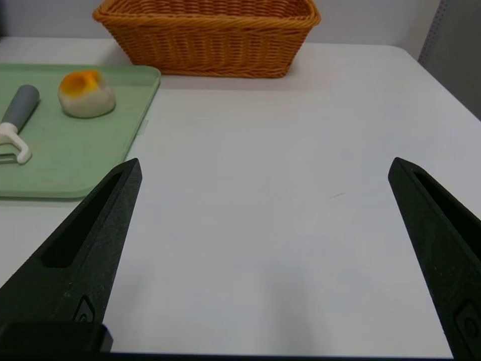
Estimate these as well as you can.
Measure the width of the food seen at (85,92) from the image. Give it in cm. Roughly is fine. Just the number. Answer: 6
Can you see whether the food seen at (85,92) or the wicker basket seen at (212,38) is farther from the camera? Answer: wicker basket
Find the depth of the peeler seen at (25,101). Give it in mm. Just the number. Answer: 368
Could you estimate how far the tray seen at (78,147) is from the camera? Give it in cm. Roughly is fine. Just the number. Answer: 33
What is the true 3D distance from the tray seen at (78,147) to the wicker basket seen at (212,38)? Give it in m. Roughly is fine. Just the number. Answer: 0.22
